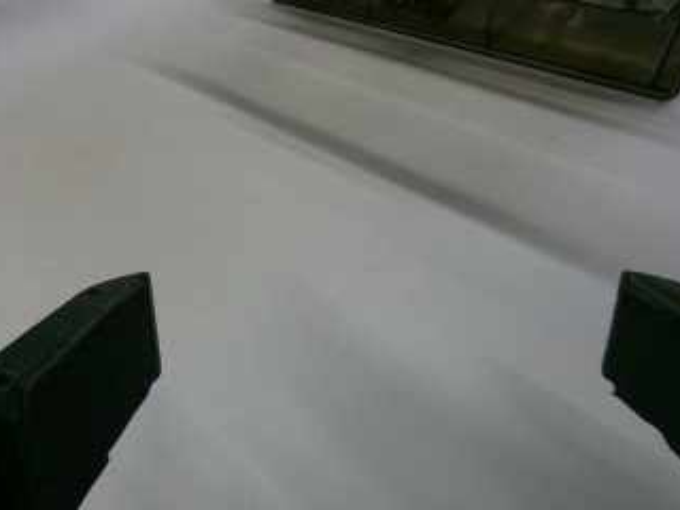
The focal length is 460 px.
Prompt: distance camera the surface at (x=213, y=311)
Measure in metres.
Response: around 0.153 m

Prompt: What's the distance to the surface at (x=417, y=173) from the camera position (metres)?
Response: around 0.179 m

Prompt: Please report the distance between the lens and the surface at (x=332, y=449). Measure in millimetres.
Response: around 120 mm

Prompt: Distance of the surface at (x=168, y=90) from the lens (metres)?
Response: around 0.247 m

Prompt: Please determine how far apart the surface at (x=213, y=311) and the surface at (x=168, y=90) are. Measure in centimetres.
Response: around 15.1 cm

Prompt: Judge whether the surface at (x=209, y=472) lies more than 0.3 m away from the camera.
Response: nope

